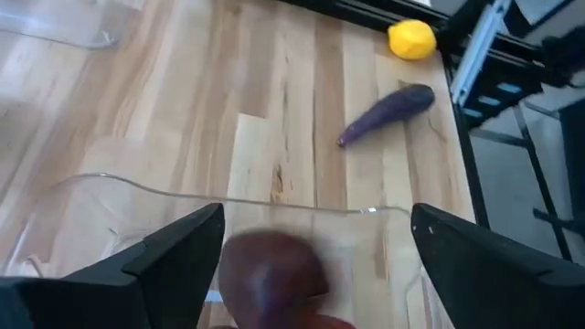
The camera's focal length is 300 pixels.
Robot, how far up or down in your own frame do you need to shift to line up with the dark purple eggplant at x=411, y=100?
It's 6 millimeters up.
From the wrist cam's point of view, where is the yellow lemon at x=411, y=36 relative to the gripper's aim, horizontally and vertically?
I'd say 161 millimeters to the right and 89 millimeters up.
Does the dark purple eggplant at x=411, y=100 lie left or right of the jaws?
Right for the dark purple eggplant at x=411, y=100.
